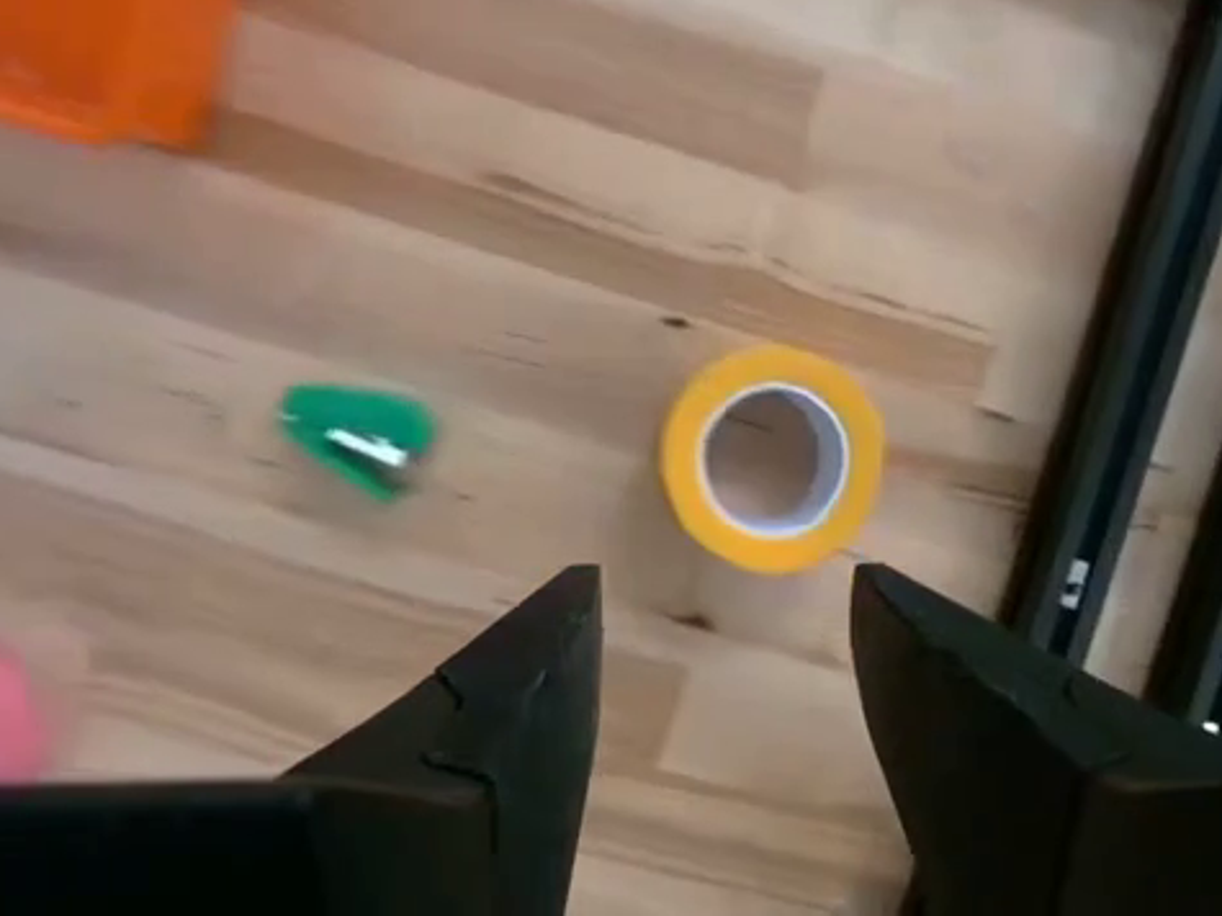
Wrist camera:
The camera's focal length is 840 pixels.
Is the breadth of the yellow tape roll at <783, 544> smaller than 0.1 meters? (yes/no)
Yes
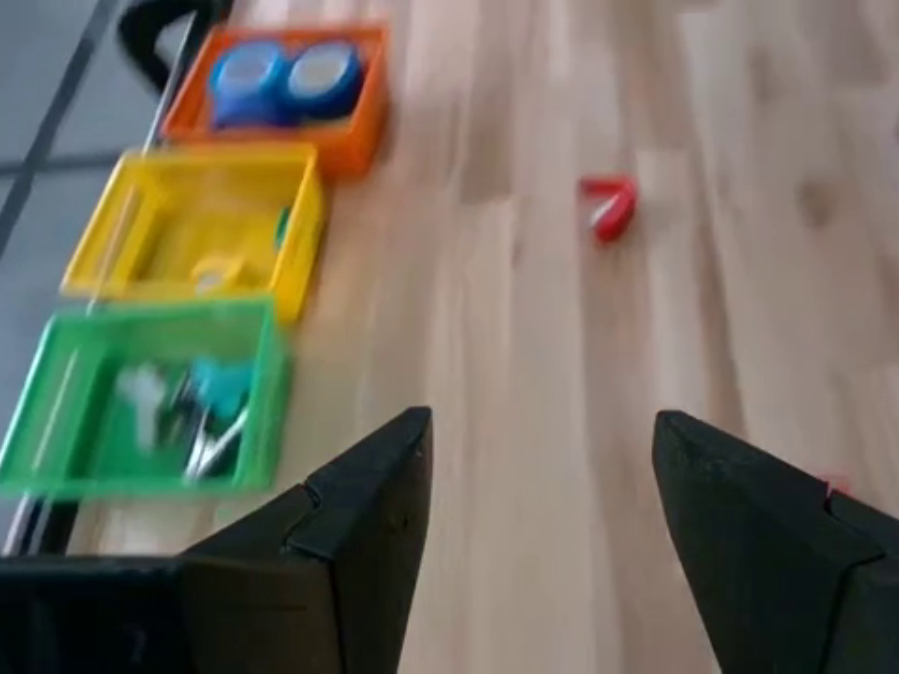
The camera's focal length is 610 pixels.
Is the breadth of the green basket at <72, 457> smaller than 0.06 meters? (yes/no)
No
